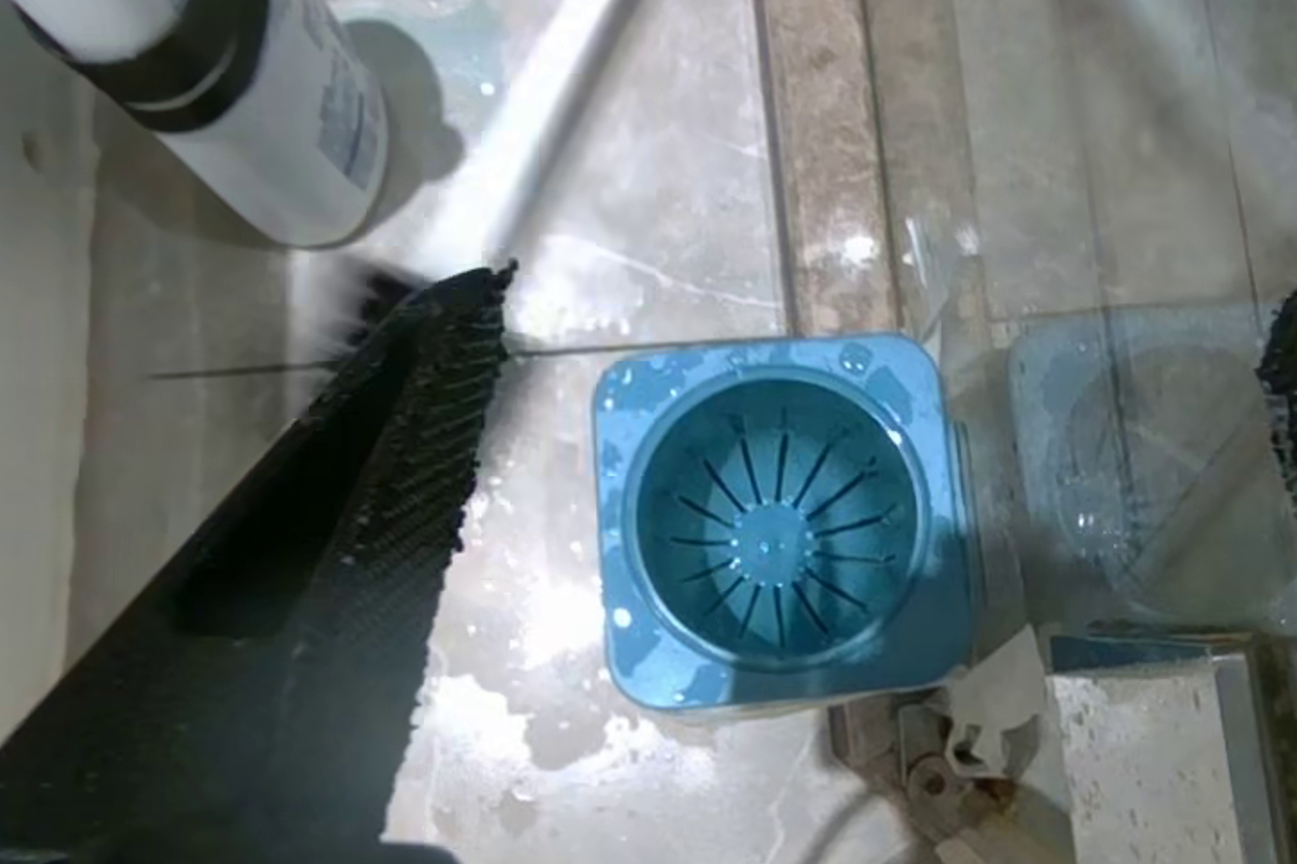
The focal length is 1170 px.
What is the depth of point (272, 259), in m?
0.509
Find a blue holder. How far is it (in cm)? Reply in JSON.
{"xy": [789, 597], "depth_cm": 33.7}
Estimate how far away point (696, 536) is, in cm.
34.1
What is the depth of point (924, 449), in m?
0.329
